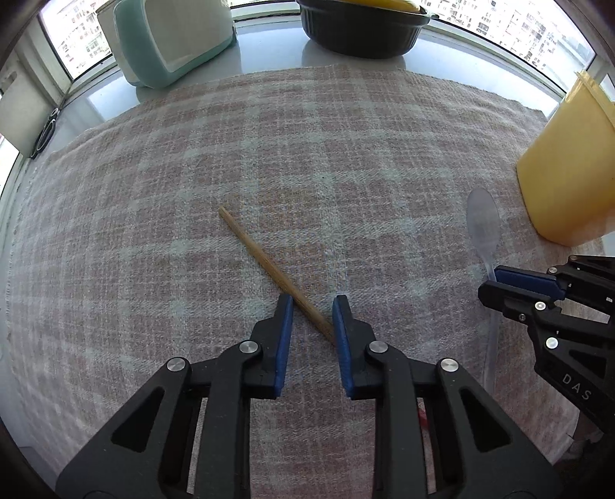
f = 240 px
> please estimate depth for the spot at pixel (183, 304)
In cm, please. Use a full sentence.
In camera coordinates, the spot at pixel (183, 304) has a depth of 12.5 centimeters.
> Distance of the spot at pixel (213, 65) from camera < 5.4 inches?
no
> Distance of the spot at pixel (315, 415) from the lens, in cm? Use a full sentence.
The spot at pixel (315, 415) appears at a camera distance of 10.6 centimeters.
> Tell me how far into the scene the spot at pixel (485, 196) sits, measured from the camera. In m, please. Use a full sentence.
Measured from the camera, the spot at pixel (485, 196) is 0.151 meters away.
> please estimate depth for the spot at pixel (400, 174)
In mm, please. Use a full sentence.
The distance from the camera to the spot at pixel (400, 174) is 155 millimeters.
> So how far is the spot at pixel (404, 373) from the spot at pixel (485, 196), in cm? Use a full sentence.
A straight line from the spot at pixel (404, 373) to the spot at pixel (485, 196) would be 16.4 centimeters long.
